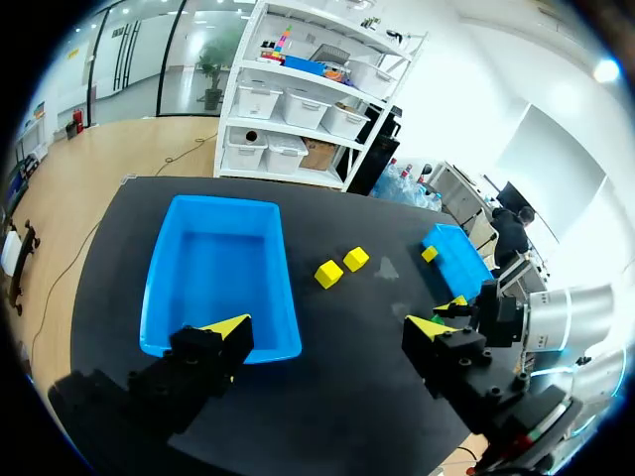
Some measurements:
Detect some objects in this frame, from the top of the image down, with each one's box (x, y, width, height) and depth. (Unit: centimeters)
- white storage bin: [347, 60, 49, 39], 109.9 cm
- white metal shelf: [240, 60, 146, 48], 113.8 cm
- white storage bin: [237, 80, 46, 39], 108.2 cm
- white storage bin: [283, 88, 47, 42], 119.8 cm
- white storage bin: [321, 104, 49, 36], 136.5 cm
- white metal shelf: [226, 110, 138, 41], 122.6 cm
- white storage bin: [224, 128, 44, 43], 132.9 cm
- white storage bin: [264, 133, 45, 42], 144.3 cm
- cardboard box: [300, 138, 36, 33], 169.6 cm
- clear plastic bottle: [369, 158, 29, 40], 194.4 cm
- white metal shelf: [219, 161, 124, 28], 183.6 cm
- blue plastic tray: [140, 195, 162, 169], 28.7 cm
- blue plastic tray: [422, 224, 71, 76], 44.1 cm
- yellow cube: [422, 246, 17, 17], 50.4 cm
- yellow cube: [343, 247, 26, 25], 37.8 cm
- yellow cube: [315, 260, 28, 29], 32.7 cm

